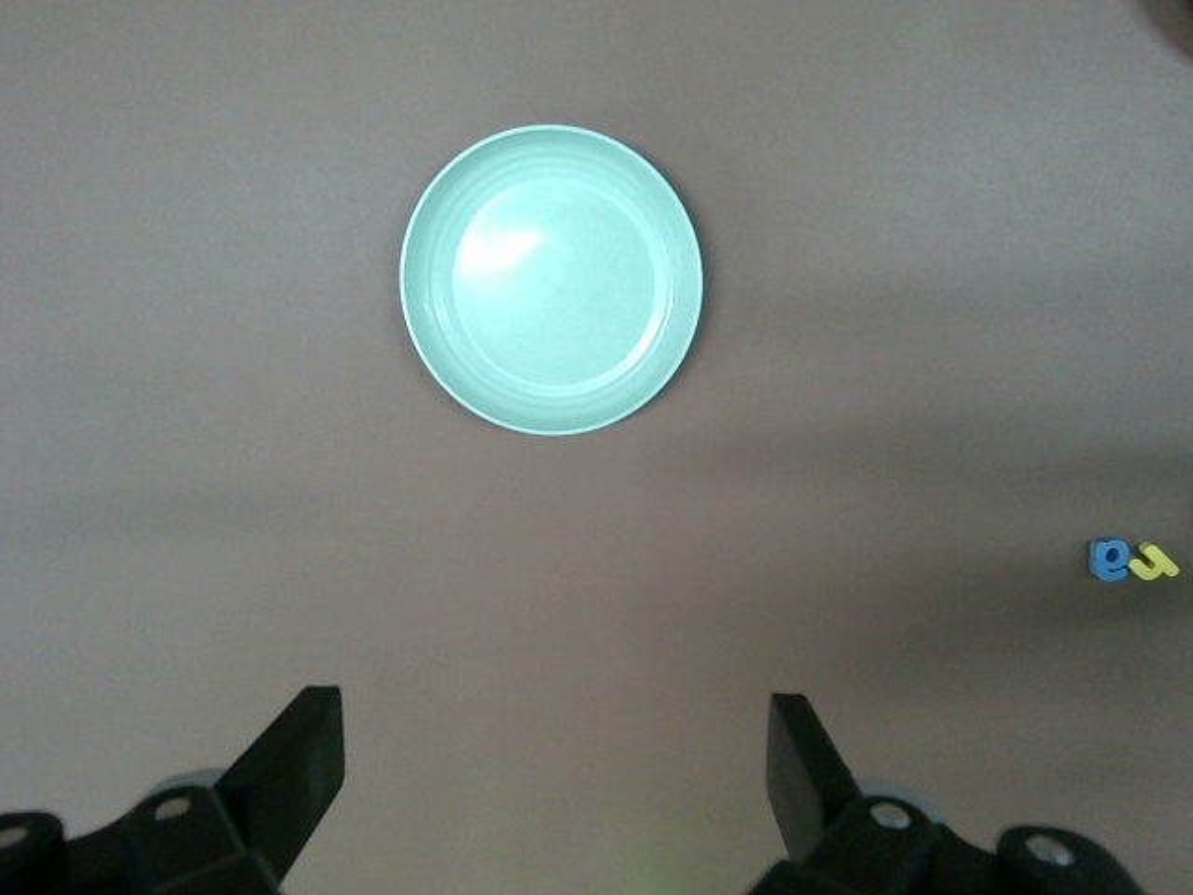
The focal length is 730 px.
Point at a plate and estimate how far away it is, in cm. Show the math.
Position in the image: (552, 280)
Endpoints: (550, 125), (550, 433)
Apparent span = 433 - 125 = 308 px
Physical span ≈ 19.9 cm
Distance from the camera = focal length · physical span / apparent span = 730 · 19.9 / 308 = 47.2 cm
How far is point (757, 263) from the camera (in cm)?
49.2
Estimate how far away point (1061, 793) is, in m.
0.596
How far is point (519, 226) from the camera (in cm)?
48.5
